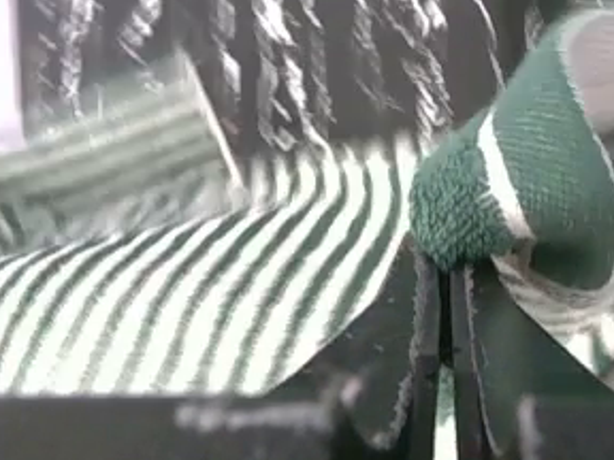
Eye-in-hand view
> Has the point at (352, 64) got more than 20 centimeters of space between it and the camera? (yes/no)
Yes
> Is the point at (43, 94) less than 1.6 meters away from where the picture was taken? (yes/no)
Yes
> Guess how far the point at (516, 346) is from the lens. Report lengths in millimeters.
Estimated at 91 millimeters.
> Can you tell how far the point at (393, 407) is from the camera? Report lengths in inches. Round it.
It's about 3 inches away.
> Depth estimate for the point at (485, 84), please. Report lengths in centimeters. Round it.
Depth: 45 centimeters.
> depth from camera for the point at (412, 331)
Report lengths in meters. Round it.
Looks like 0.10 meters.
